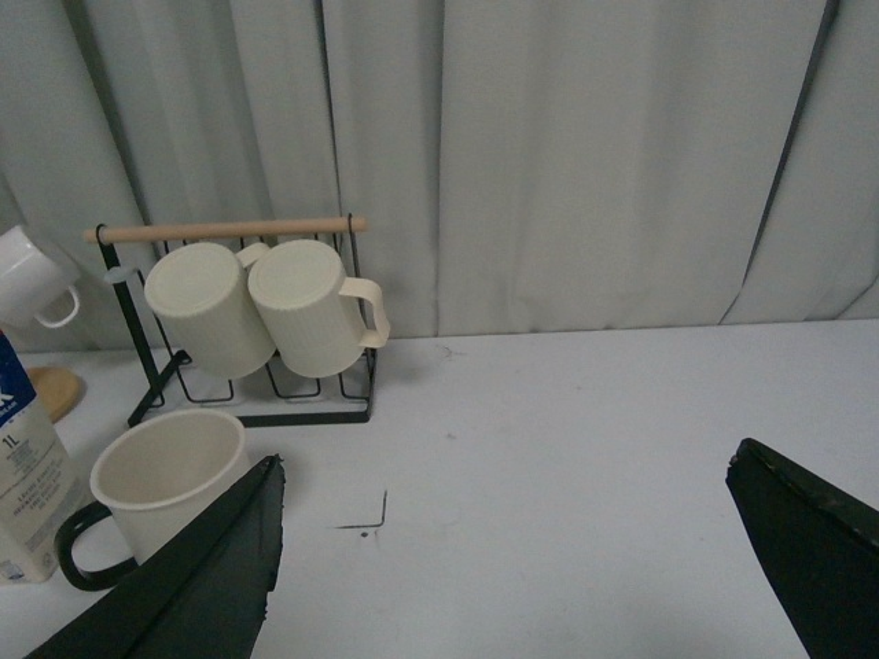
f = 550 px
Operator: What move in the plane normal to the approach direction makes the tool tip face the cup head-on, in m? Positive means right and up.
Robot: [-0.213, -0.225]
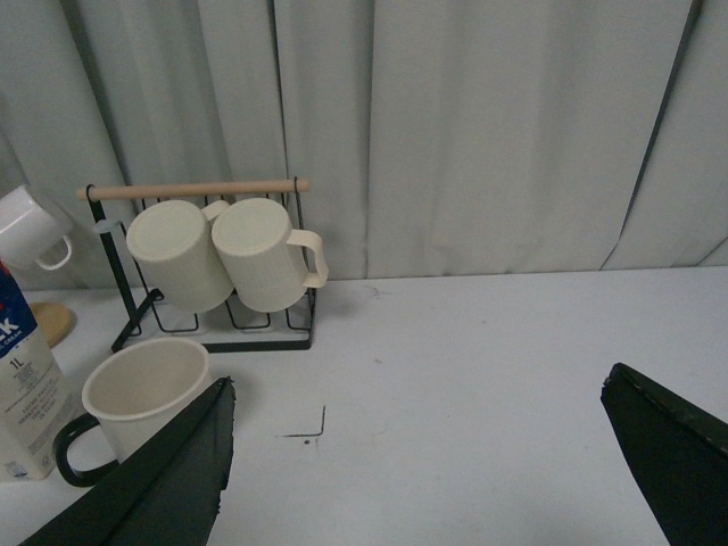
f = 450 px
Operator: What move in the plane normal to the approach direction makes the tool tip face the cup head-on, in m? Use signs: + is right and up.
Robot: [-0.210, -0.223]
